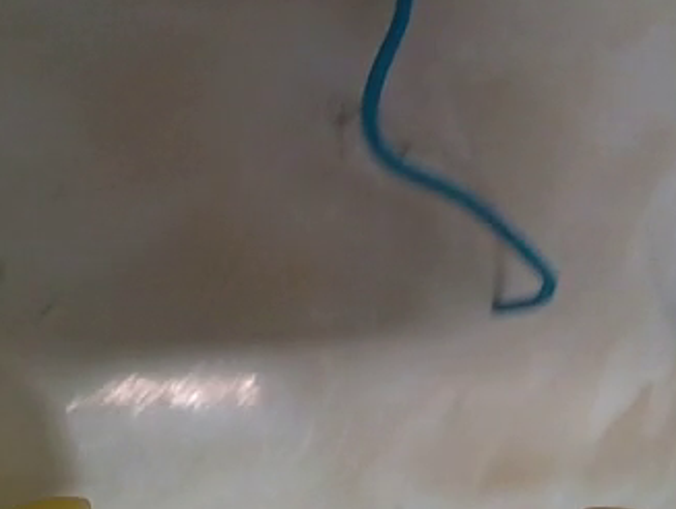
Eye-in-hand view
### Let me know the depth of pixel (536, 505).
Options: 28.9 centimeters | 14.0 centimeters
14.0 centimeters

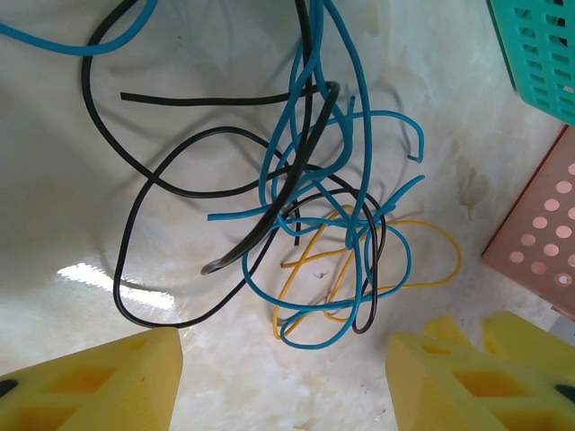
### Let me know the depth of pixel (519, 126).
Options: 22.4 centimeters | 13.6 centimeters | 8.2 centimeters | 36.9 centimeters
22.4 centimeters

